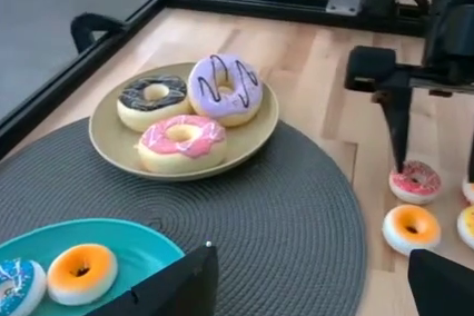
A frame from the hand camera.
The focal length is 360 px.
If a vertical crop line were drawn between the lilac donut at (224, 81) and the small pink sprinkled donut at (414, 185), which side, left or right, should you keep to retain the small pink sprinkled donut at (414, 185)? right
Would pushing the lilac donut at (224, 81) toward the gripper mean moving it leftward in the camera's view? no
